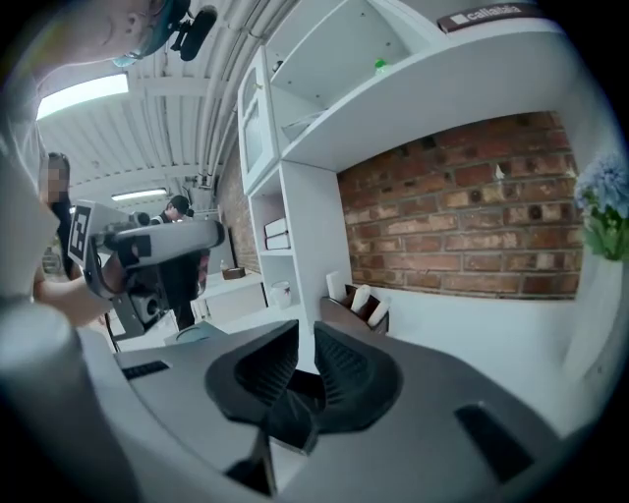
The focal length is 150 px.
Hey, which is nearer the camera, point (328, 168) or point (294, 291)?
point (328, 168)
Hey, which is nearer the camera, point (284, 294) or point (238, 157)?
point (284, 294)
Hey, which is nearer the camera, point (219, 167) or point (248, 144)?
point (248, 144)
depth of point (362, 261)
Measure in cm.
57.9
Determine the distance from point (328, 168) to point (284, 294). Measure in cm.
49.7
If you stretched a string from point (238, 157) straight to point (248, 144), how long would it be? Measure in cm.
145.1
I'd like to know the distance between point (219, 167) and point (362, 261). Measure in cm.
319.7
